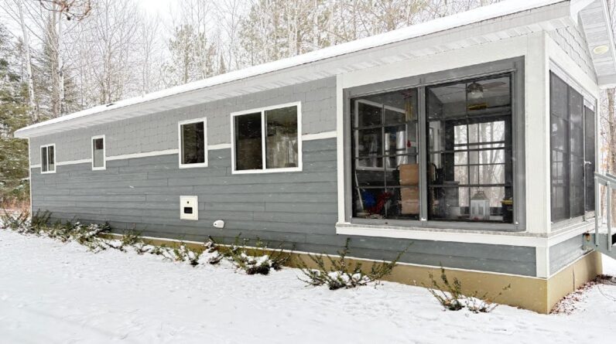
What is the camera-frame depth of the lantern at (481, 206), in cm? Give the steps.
Edge pixels: (480, 189), (480, 220)
Actual size across the line of sight ≈ 36.6 cm
Apparent size = 220 - 189 = 31 px
Focal length ≈ 400 px
Distance = focal length * actual size / apparent size = 400 * 36.6 / 31 = 472.3 cm
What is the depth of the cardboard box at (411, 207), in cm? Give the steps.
Edge pixels: (401, 206), (419, 206)
Actual size across the line of sight ≈ 20.5 cm
Apparent size = 419 - 401 = 18 px
Distance = focal length * actual size / apparent size = 400 * 20.5 / 18 = 455.6 cm
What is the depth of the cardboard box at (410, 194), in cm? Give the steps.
Edge pixels: (400, 194), (419, 194)
Actual size across the line of sight ≈ 21.0 cm
Apparent size = 419 - 400 = 19 px
Distance = focal length * actual size / apparent size = 400 * 21.0 / 19 = 442.1 cm
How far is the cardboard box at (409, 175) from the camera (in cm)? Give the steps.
Edge pixels: (408, 163), (408, 185)
Actual size across the line of sight ≈ 24.5 cm
Apparent size = 185 - 163 = 22 px
Distance = focal length * actual size / apparent size = 400 * 24.5 / 22 = 445.5 cm
